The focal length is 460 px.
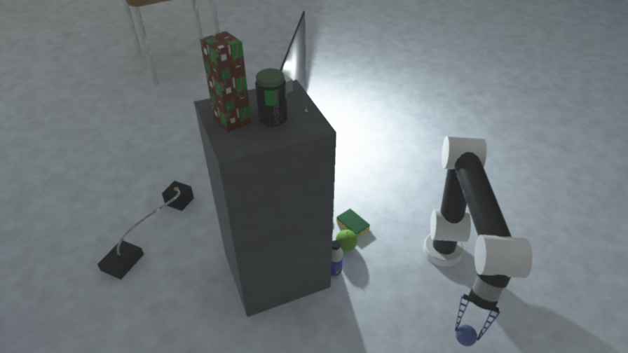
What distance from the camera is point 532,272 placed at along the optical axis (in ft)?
5.205

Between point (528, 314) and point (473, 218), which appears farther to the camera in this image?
point (528, 314)

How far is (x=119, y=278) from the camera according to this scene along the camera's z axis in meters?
1.561

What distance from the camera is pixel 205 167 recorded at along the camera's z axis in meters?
1.995

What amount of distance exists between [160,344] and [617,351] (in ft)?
4.498

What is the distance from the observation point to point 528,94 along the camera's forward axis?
2426 millimetres

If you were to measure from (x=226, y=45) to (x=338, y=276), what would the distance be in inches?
35.08

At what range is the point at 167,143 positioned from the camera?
6.950 feet

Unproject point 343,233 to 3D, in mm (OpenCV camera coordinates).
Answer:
(105, 201, 1625)

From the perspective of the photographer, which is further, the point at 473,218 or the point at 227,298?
the point at 227,298

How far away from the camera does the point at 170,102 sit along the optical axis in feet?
7.786

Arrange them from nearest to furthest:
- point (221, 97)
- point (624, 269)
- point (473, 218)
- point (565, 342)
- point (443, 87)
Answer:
point (221, 97) → point (473, 218) → point (565, 342) → point (624, 269) → point (443, 87)

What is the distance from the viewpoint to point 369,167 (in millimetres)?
1998

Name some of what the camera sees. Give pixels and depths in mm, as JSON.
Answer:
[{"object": "ball", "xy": [466, 335], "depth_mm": 1243}, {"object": "sponge", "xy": [352, 222], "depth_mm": 1722}, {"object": "bottle", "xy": [336, 260], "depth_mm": 1502}, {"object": "box", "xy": [226, 80], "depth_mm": 1027}]

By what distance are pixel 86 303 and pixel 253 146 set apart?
0.877 meters

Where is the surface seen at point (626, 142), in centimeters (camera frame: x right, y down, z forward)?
(144.3, -15.7, 212.5)

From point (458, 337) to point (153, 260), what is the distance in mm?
1039

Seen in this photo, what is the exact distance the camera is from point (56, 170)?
6.502 ft
